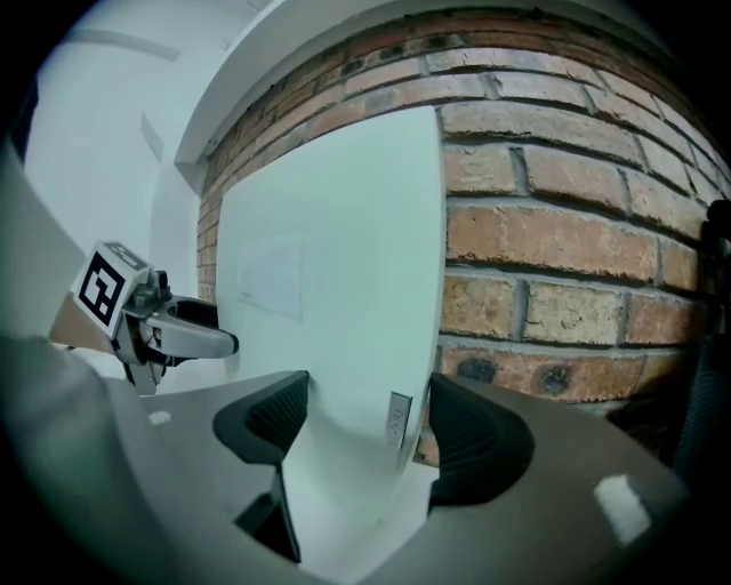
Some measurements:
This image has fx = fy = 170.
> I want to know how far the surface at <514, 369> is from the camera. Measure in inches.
4.5 inches
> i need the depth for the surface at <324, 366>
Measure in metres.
0.088 metres
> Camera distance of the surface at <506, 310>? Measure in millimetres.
117 millimetres
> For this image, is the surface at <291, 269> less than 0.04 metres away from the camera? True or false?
False
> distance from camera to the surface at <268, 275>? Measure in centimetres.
10.6 centimetres
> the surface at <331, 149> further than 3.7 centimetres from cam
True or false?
True
